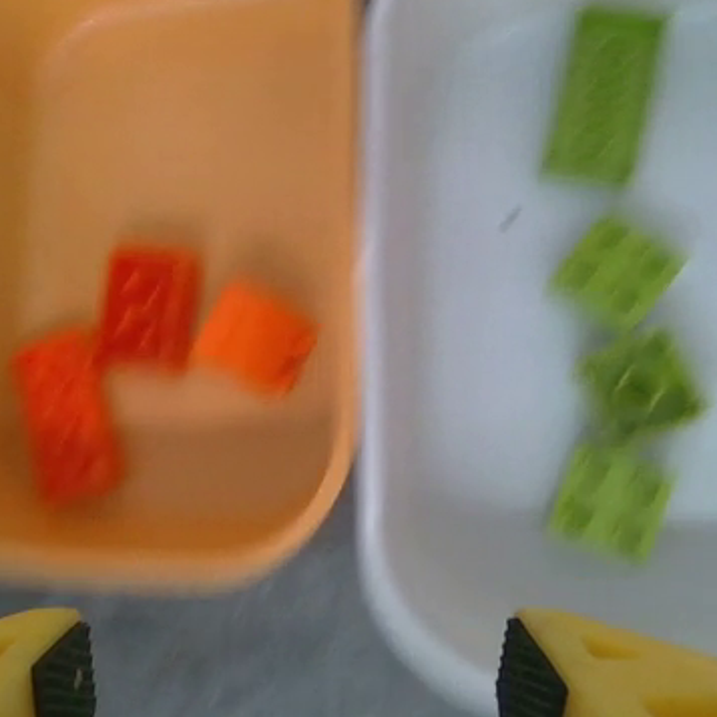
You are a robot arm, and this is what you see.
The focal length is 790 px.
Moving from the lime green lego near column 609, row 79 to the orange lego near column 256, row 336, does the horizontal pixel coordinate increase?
No
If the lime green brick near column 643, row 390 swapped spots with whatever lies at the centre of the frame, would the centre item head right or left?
Right
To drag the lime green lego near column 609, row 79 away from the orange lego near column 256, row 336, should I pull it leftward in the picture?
No
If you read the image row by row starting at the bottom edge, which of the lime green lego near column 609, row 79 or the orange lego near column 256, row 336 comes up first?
The orange lego
